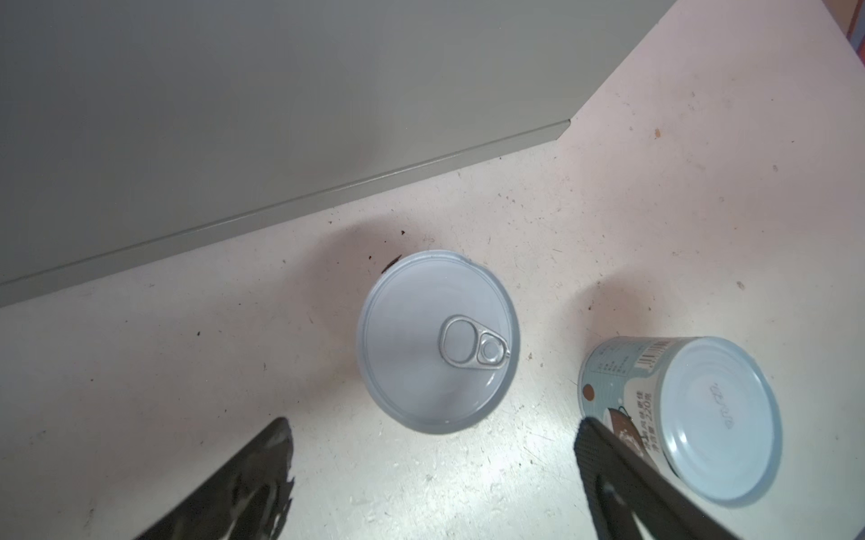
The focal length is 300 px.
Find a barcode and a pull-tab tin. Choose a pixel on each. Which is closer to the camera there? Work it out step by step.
Barcode: pixel (647, 361), depth ≈ 16.5 cm
Pull-tab tin: pixel (491, 351), depth ≈ 13.9 cm
Compare the depths: 13.9 < 16.5
Closer to the camera: pull-tab tin
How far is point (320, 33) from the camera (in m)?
0.091
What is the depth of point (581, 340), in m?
0.213
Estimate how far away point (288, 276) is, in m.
0.186
